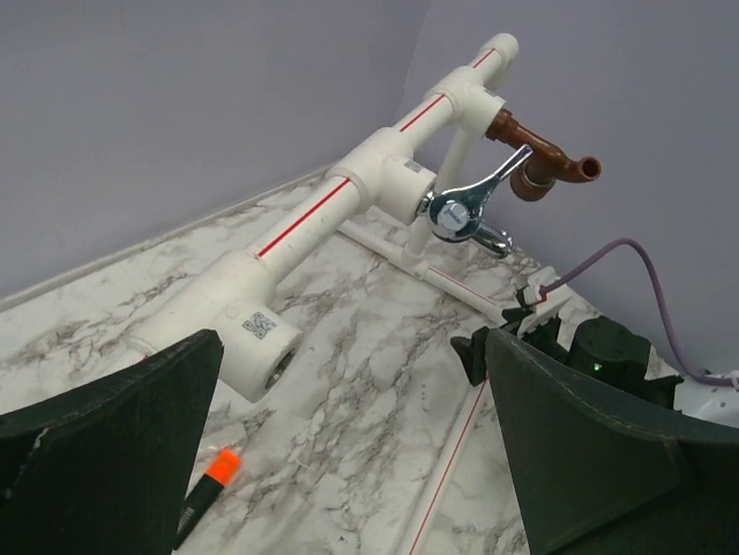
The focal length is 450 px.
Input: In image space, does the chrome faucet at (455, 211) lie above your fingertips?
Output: yes
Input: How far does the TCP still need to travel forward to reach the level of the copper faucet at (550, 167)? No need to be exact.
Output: 24 cm
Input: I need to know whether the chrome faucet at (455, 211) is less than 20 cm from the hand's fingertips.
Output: yes
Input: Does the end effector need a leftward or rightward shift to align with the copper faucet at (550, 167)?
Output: right
